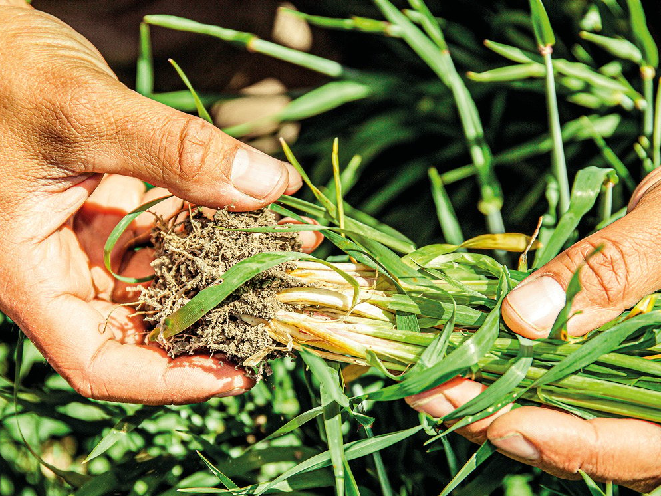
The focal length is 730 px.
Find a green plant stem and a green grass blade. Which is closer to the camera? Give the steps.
Green plant stem: at (556, 134), depth ≈ 27.2 cm
Green grass blade: at (230, 286), depth ≈ 22.7 cm
Depths: 22.7 < 27.2
Answer: green grass blade
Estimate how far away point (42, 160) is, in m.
0.258
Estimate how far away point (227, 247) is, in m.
0.247
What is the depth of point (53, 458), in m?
0.329
